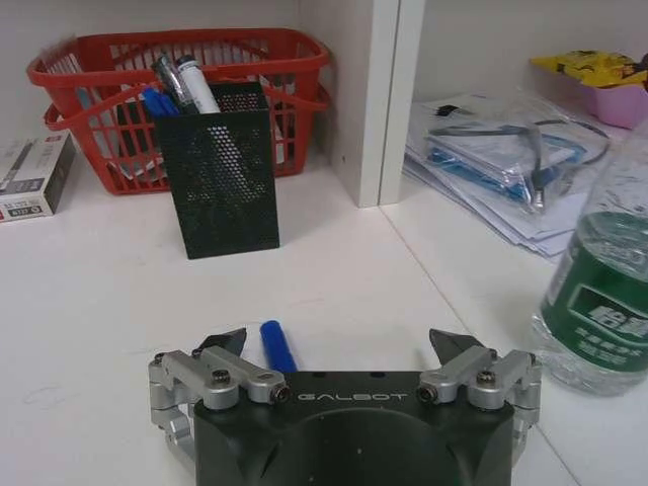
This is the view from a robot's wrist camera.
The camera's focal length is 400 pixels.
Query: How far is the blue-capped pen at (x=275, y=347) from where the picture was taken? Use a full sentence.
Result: In this image, the depth of the blue-capped pen at (x=275, y=347) is roughly 22.2 cm.
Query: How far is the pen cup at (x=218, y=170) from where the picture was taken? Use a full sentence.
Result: In this image, the depth of the pen cup at (x=218, y=170) is roughly 26.6 cm.
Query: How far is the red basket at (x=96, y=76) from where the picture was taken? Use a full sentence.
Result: In this image, the depth of the red basket at (x=96, y=76) is roughly 29.4 cm.
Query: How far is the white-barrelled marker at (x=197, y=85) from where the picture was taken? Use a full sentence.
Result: In this image, the depth of the white-barrelled marker at (x=197, y=85) is roughly 28.2 cm.
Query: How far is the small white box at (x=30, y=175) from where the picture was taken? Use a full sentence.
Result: In this image, the depth of the small white box at (x=30, y=175) is roughly 36.4 cm.
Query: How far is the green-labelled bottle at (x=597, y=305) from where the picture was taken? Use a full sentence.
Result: In this image, the depth of the green-labelled bottle at (x=597, y=305) is roughly 17.8 cm.
